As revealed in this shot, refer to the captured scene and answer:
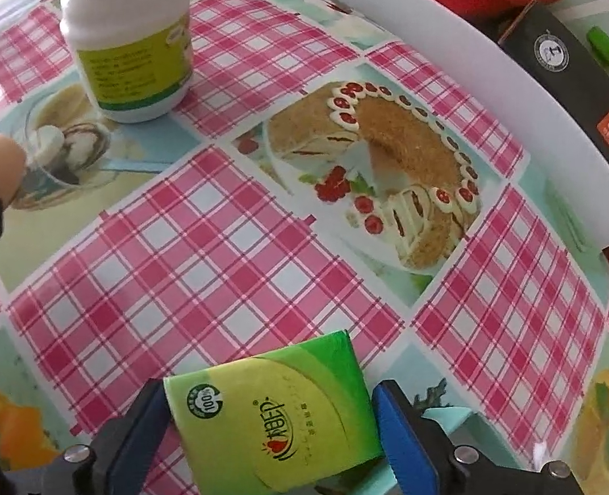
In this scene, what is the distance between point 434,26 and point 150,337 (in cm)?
31.0

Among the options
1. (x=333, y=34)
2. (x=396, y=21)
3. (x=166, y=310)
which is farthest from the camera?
(x=396, y=21)

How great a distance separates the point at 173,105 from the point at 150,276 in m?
0.09

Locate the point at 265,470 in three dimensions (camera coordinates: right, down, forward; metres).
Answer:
(-0.010, 0.065, 0.087)

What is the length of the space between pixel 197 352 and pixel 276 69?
162 millimetres

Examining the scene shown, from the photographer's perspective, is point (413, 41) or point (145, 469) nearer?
point (145, 469)

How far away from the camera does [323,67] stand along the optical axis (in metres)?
0.20

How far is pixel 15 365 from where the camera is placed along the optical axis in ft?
0.32

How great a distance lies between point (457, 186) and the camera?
0.587 ft

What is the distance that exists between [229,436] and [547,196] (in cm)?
23.8

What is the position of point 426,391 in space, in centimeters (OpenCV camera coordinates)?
(5.3, 5.8, 13.1)

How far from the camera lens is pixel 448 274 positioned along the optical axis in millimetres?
156

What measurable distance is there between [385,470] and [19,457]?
0.14 m

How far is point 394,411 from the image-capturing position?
89 mm

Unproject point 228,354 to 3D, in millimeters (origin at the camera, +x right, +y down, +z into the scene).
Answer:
(-28, 39, 121)

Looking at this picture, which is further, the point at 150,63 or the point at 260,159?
the point at 260,159

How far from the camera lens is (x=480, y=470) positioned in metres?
0.06

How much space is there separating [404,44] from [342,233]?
0.589ft

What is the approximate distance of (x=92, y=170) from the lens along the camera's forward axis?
0.14 meters

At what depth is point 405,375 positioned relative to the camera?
0.13m

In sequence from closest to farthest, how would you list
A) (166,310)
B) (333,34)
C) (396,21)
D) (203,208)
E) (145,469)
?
1. (145,469)
2. (166,310)
3. (203,208)
4. (333,34)
5. (396,21)

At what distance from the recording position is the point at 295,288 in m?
0.14
